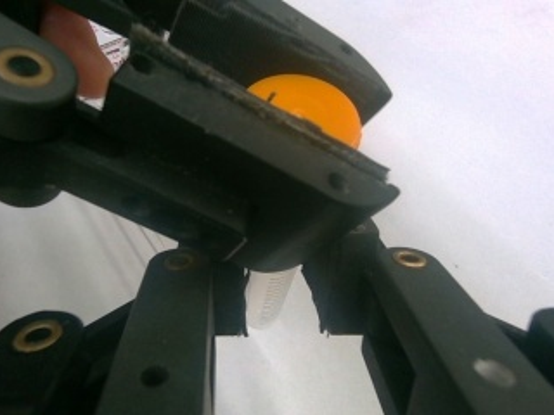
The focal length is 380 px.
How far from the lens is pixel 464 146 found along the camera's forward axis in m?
0.25

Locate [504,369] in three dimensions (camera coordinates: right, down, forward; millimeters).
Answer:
(34, 25, 60)

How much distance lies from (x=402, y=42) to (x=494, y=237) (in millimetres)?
173

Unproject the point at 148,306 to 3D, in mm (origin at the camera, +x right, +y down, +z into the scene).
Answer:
(-25, 19, 71)

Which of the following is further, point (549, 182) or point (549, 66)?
point (549, 66)

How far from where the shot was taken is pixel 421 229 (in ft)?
0.71

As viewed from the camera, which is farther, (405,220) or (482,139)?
(482,139)

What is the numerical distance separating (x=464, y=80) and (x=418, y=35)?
0.06 metres

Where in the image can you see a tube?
(270,291)

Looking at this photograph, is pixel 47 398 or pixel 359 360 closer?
pixel 47 398

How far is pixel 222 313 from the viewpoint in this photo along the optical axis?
3.56 inches

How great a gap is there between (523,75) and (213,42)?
315mm

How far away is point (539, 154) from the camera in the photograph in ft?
0.83

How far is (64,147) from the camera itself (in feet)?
0.12

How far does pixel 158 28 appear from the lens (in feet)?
0.19

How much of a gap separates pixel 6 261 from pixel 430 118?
0.27m

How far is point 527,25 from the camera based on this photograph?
32.9 centimetres

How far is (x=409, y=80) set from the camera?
28.3cm

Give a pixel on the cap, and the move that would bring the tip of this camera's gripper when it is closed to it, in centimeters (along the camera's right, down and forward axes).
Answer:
(315, 102), offset (0.7, -2.2, -5.7)
